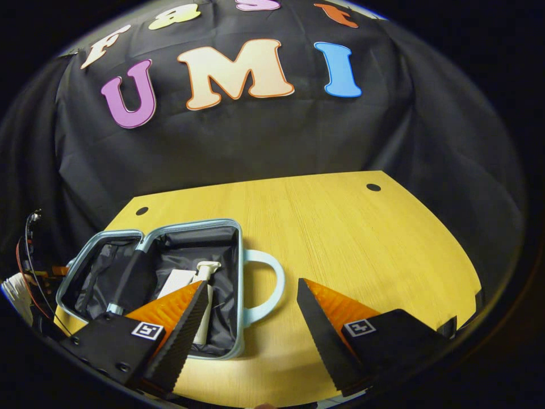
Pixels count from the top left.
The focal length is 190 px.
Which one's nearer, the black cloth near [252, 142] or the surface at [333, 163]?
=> black cloth near [252, 142]
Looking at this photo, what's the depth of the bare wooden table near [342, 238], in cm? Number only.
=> 40.4
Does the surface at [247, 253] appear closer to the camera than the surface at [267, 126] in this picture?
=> Yes.
